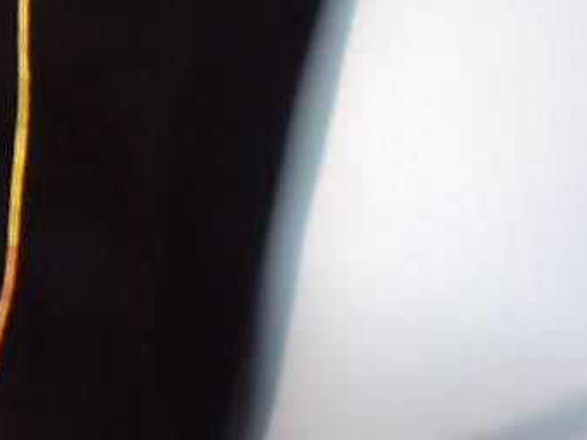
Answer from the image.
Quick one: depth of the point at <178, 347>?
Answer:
It's about 10.5cm away.
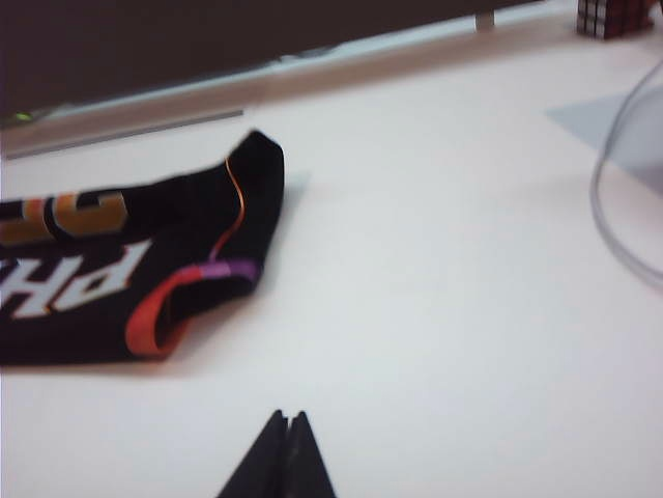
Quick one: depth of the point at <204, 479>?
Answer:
It's about 23.1cm away.
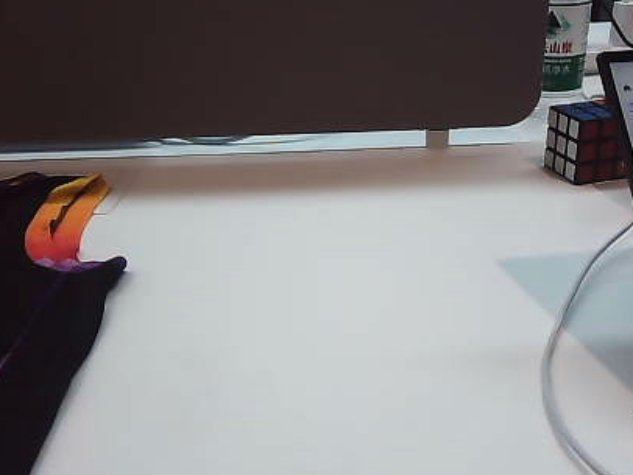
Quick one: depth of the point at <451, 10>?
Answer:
It's about 72.7cm away.
